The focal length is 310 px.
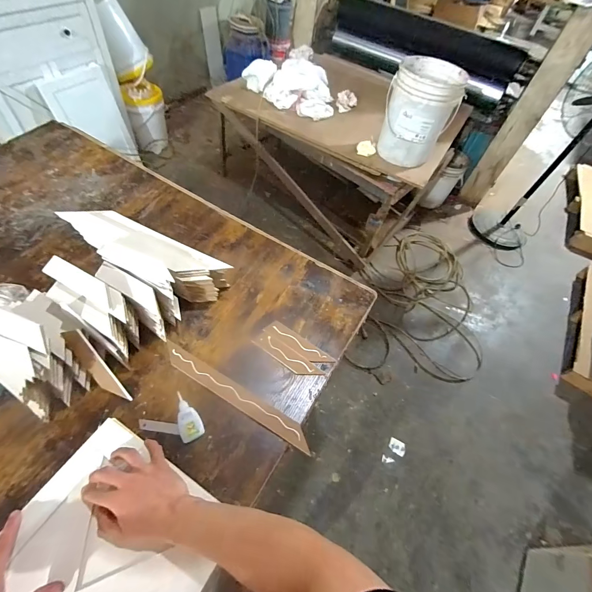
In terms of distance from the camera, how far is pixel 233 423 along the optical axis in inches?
23.43

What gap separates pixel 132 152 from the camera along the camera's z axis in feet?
7.718

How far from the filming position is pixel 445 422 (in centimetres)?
149.9

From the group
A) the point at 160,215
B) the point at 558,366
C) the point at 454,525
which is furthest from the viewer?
the point at 558,366

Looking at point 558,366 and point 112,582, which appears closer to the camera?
point 112,582

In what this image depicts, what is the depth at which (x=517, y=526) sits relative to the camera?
1314 mm

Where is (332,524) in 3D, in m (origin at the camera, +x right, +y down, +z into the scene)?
(0.147, 0.910, 1.237)

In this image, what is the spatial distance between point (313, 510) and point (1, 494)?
107.0 cm

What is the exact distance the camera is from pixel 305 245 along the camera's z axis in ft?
6.577

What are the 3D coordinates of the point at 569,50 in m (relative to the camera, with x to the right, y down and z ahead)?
(1.486, -1.334, 1.739)

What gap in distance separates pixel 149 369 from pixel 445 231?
2350 millimetres

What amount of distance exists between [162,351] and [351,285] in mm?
466

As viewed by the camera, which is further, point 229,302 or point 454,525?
point 454,525

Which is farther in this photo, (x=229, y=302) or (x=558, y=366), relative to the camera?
(x=558, y=366)

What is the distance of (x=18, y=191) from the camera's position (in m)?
0.890

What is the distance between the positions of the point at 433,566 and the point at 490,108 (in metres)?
2.557

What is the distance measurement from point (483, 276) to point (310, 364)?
192.6cm

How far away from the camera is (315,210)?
1874 millimetres

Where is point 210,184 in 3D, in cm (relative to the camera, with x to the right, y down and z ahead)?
(-66.8, -87.6, 248.1)

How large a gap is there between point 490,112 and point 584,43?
49.1cm

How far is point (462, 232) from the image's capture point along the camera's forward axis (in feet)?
7.770

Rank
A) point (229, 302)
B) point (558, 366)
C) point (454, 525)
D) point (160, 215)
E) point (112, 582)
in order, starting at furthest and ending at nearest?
point (558, 366) → point (454, 525) → point (160, 215) → point (229, 302) → point (112, 582)

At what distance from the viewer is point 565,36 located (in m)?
1.703
